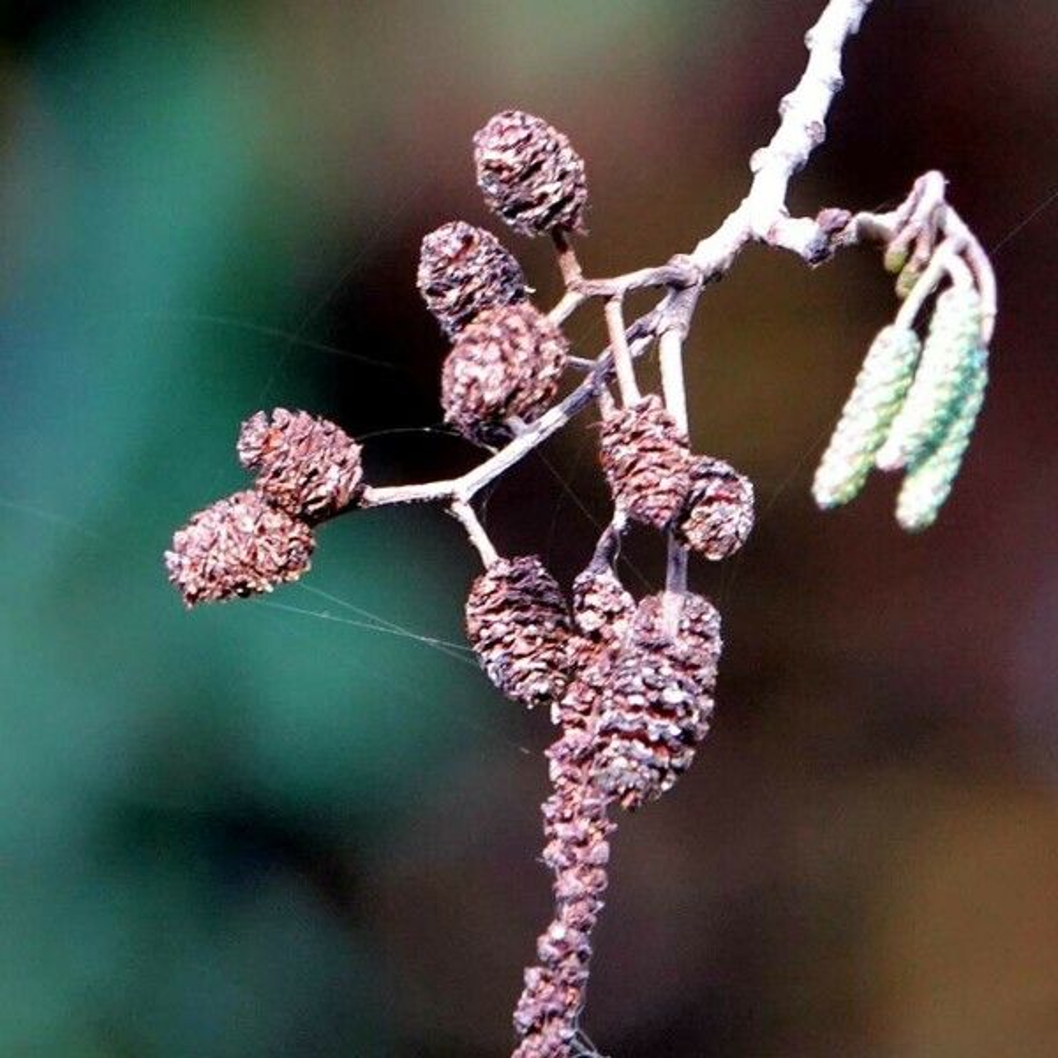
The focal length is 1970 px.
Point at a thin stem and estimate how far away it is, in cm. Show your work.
Position in the image: (526, 439)
Opposite edges: (346, 510), (663, 309)
Apparent span = √((663 − 346)² + (510 − 309)²) = 375 px
Physical span ≈ 3.3 cm
Distance = focal length × physical span / apparent span = 1970 × 3.3 / 375 = 17.3 cm
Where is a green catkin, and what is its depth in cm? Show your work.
Position in the image: (944, 455)
Opposite edges: (908, 531), (986, 350)
Apparent span = √((986 − 908)² + (531 − 350)²) = 197 px
Physical span ≈ 1.6 cm
Distance = focal length × physical span / apparent span = 1970 × 1.6 / 197 = 16.0 cm
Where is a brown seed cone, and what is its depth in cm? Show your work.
Position in the image: (656, 697)
Opposite edges: (625, 806), (690, 595)
Apparent span = √((690 − 625)² + (806 − 595)²) = 221 px
Physical span ≈ 1.9 cm
Distance = focal length × physical span / apparent span = 1970 × 1.9 / 221 = 16.9 cm
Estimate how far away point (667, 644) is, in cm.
16.7
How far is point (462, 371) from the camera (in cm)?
16.2
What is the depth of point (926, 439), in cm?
15.9
